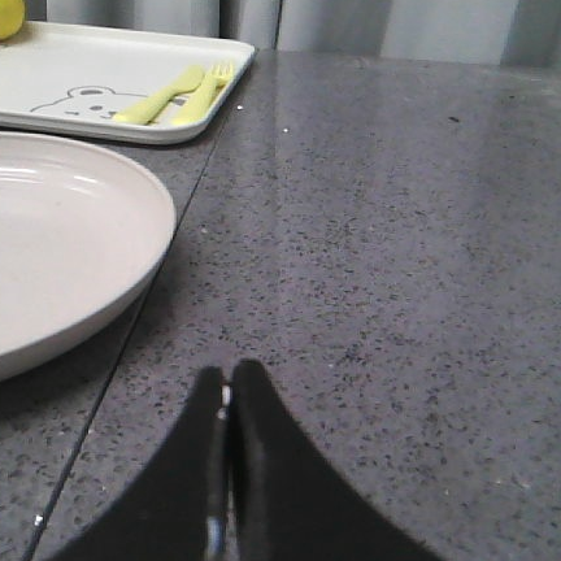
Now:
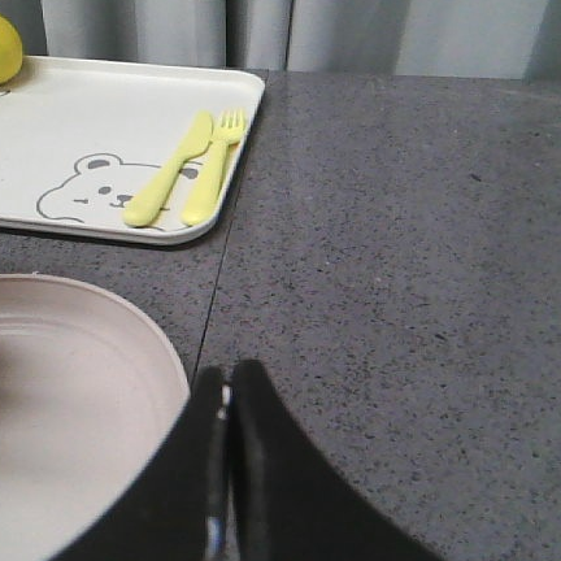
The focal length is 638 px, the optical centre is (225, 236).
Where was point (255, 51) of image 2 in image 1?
[246, 31]
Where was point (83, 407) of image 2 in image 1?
[66, 238]
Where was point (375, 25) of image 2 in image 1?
[361, 14]
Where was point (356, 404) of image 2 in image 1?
[337, 249]
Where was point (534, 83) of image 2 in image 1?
[509, 67]
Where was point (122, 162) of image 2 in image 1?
[114, 92]
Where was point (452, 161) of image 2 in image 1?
[432, 109]
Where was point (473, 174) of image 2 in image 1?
[453, 118]
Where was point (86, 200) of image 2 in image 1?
[77, 113]
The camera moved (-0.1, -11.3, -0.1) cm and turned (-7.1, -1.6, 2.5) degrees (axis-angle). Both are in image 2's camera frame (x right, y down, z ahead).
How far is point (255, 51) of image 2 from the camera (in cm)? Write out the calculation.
Match in image 1: (246, 31)
Lens distortion: small
Corrected for the turn = (246, 31) rotated by (7.1, 1.6, -2.5) degrees = (254, -62)
Disparity in y = -62 − 51 = -113 px
Pixels from centre = -62 − 236 = -298 px
Depth = (focal length × move down − pixels from centre × move ahead) / disparity = (638 × (-11.3) − (-298) × (-0.1)) / (-113) = (-7209.4 − 29.8) / (-113) = -7239.2 / (-113) = 64.1 cm
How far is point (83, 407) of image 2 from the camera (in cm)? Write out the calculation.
Match in image 1: (66, 238)
Lens distortion: small
Corrected for the turn = (66, 238) rotated by (7.1, 1.6, -2.5) degrees = (82, 165)
Disparity in y = 165 − 407 = -242 px
Pixels from centre = 165 − 236 = -71 px
Depth = (focal length × move down − pixels from centre × move ahead) / disparity = (638 × (-11.3) − (-71) × (-0.1)) / (-242) = (-7209.4 − 7.1) / (-242) = -7216.5 / (-242) = 29.8 cm
